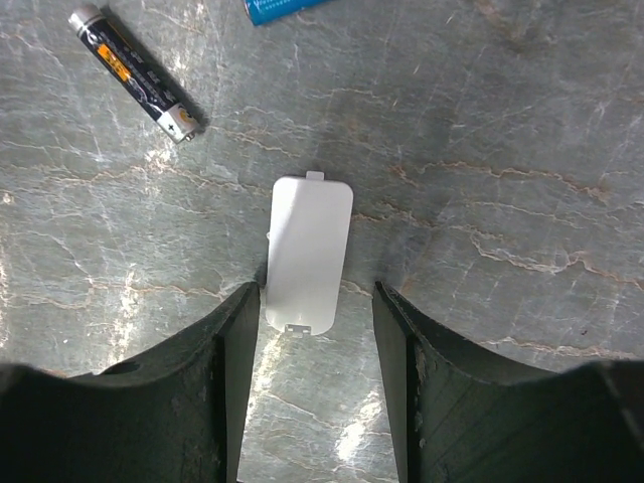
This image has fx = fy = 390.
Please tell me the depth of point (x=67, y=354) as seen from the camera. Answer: 17.6 cm
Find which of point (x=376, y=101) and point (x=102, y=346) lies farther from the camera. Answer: point (x=102, y=346)
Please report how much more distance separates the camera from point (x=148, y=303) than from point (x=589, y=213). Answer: 2.5 cm
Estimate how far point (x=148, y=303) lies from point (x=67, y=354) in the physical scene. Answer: 5.3 cm
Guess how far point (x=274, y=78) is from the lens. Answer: 12.0 cm
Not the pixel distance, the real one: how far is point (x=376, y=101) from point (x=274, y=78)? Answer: 3.2 cm
